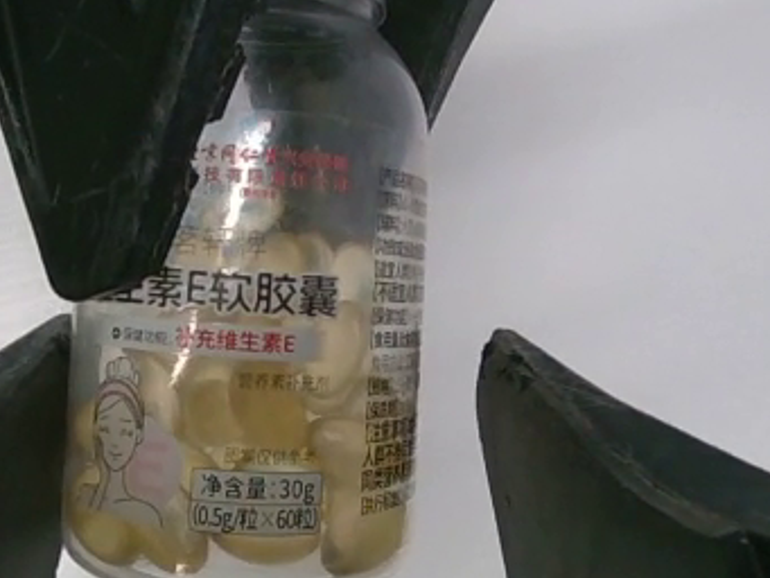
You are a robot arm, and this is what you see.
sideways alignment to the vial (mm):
3 left
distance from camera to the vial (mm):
106
